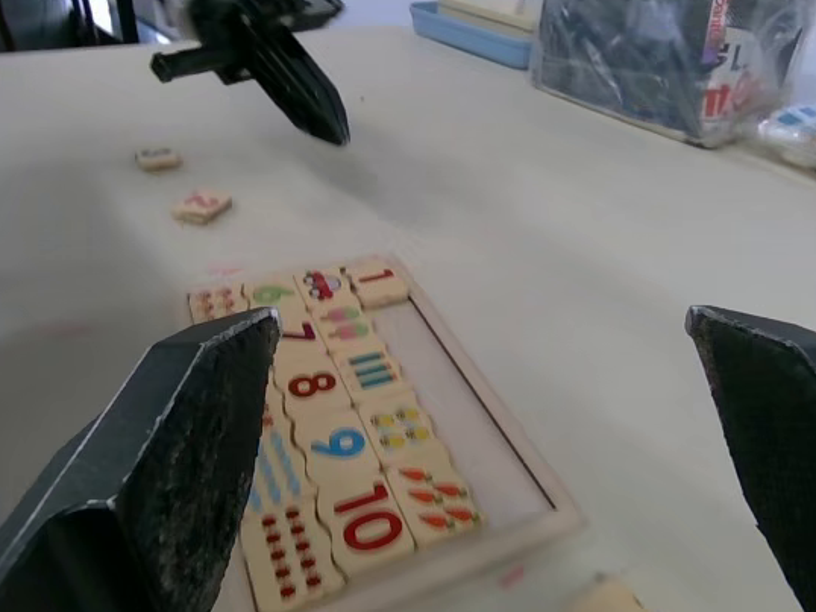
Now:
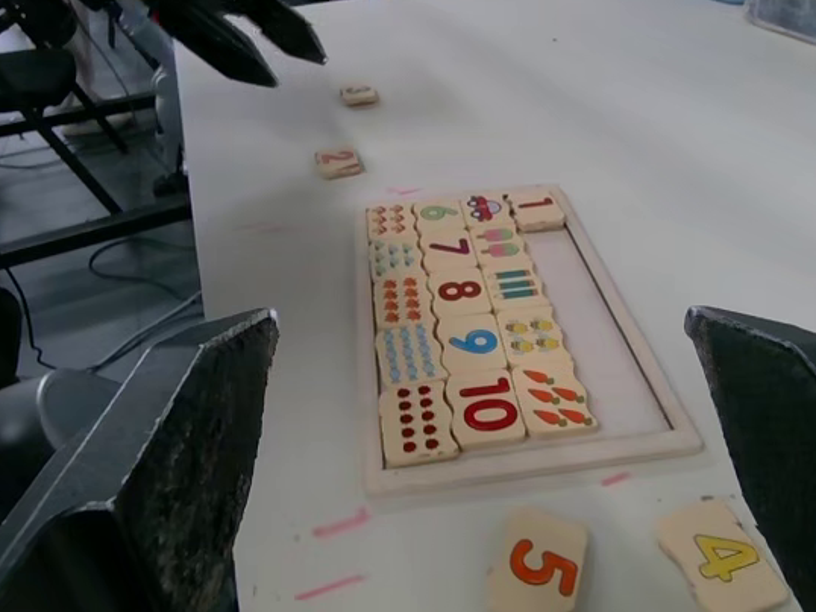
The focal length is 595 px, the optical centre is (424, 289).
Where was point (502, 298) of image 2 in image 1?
[361, 388]
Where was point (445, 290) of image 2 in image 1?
[296, 386]
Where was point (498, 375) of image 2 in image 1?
[372, 481]
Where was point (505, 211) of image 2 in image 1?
[346, 287]
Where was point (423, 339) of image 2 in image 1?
[281, 449]
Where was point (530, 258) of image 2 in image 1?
[381, 339]
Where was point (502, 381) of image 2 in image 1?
[378, 487]
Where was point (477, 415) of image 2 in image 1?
[358, 533]
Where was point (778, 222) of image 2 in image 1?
[600, 279]
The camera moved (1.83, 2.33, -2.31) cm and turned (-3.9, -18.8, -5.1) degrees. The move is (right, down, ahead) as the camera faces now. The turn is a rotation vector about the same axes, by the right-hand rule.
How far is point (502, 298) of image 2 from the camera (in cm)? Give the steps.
Match in image 1: (361, 388)
Lens distortion: small
Corrected for the turn = (361, 388) rotated by (3.9, 18.8, 5.1) degrees = (551, 351)
Shift in y = 351 - 298 = 53 px
Pixels from centre = 351 - 289 = 62 px
Depth = (focal length * move down - pixels from centre * move ahead) / shift = (595 * 2.33 - 62 * (-2.31)) / 53 = (1386.35 - (-143.22)) / 53 = 1529.57 / 53 = 28.9 cm
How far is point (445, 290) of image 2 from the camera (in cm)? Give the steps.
Match in image 1: (296, 386)
Lens distortion: small
Corrected for the turn = (296, 386) rotated by (3.9, 18.8, 5.1) degrees = (487, 340)
Shift in y = 340 - 290 = 50 px
Pixels from centre = 340 - 289 = 51 px
Depth = (focal length * move down - pixels from centre * move ahead) / shift = (595 * 2.33 - 51 * (-2.31)) / 50 = (1386.35 - (-117.81)) / 50 = 1504.16 / 50 = 30.1 cm
